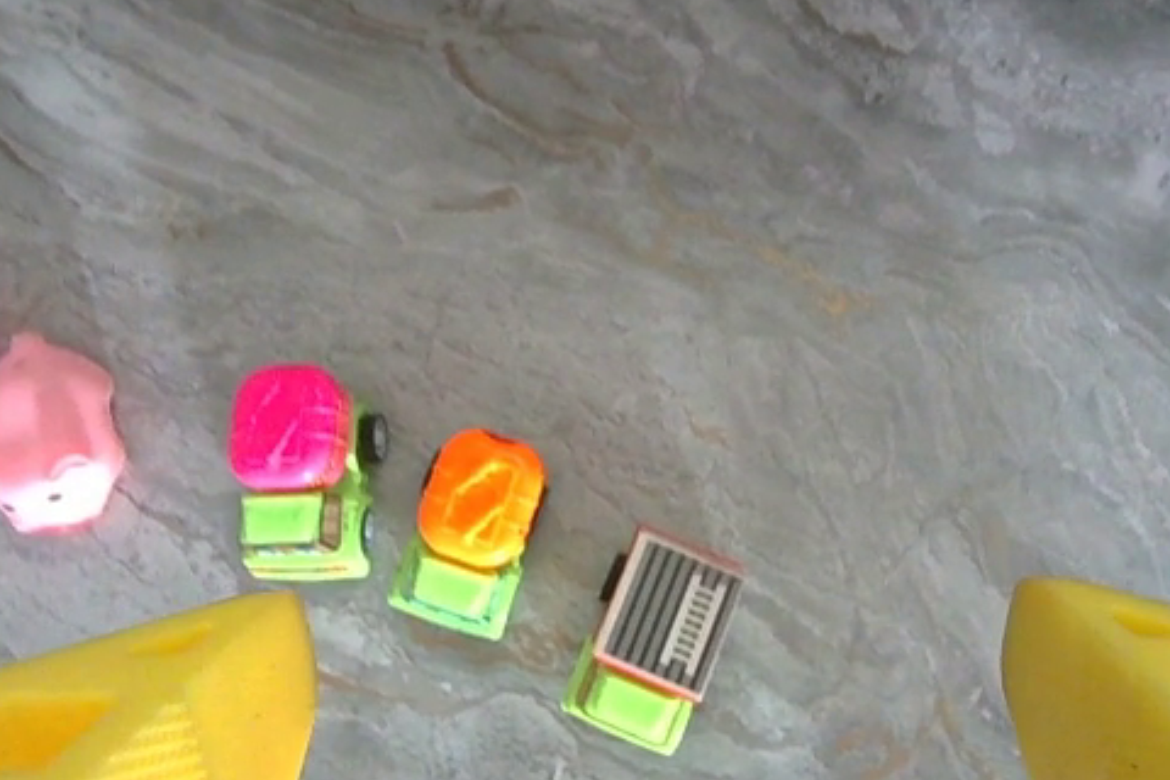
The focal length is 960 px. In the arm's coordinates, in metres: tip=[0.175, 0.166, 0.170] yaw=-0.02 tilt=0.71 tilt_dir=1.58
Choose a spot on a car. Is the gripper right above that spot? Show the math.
Car: at (308, 449)
Where the gripper would land: (674, 582)
Gap right in the picture: about -0.084 m
Gap up in the picture: about 0.030 m
Picture right, in the arm's axes = (cos(yaw), sin(yaw)) = (cos(-0.02), sin(-0.02)) = (1.000, -0.020)
Picture up, in the arm's axes = (-sin(yaw), cos(yaw)) = (0.020, 1.000)
Move = gap right * picture right + gap up * picture up = -0.084 * (1.000, -0.020) + 0.030 * (0.020, 1.000) = (-0.083, 0.032) m
Target = tip + move = (0.175, 0.166) + (-0.083, 0.032) = (0.092, 0.198) m
Length of the move = sqrt((-0.083)^2 + 0.032^2) = 0.089 m
Lined up (within 0.02 m)? 0.089 >= 0.02, so no
